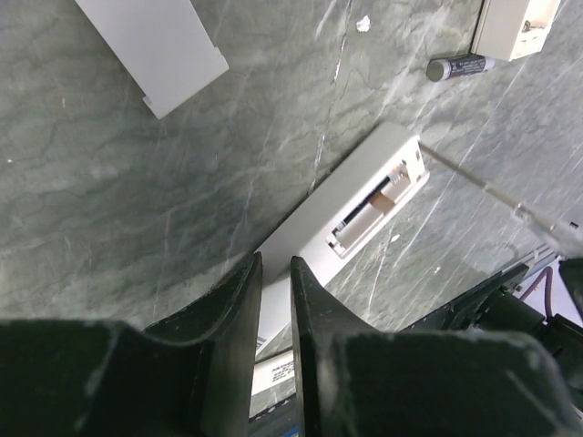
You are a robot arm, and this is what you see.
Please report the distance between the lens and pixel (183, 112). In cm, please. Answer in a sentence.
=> It's 11.1 cm away.
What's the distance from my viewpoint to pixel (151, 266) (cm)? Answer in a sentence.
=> The camera is 13.4 cm from pixel (151, 266).
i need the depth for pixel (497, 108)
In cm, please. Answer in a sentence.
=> The depth is 22.8 cm.
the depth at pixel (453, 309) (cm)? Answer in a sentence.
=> The camera is 41.3 cm from pixel (453, 309).
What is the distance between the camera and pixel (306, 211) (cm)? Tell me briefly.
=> 15.9 cm from the camera.
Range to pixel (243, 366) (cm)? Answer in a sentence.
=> The depth is 9.2 cm.
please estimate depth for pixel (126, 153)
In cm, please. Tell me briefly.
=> Looks like 10.7 cm.
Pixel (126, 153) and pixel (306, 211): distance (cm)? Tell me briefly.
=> Roughly 7.9 cm in a straight line.
